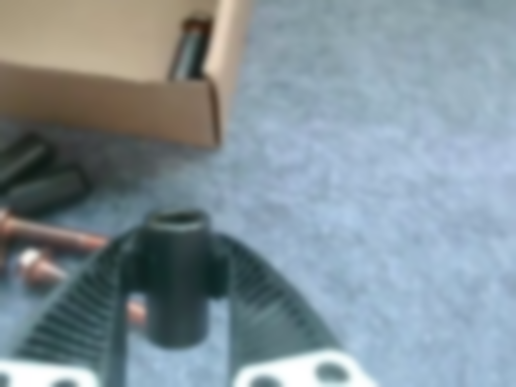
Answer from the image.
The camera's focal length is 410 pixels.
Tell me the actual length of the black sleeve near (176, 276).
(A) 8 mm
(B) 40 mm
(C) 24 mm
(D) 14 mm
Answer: (B)
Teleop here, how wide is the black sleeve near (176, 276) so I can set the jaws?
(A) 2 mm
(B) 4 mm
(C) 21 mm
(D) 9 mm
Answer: (C)
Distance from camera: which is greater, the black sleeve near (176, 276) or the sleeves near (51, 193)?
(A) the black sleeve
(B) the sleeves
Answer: (B)
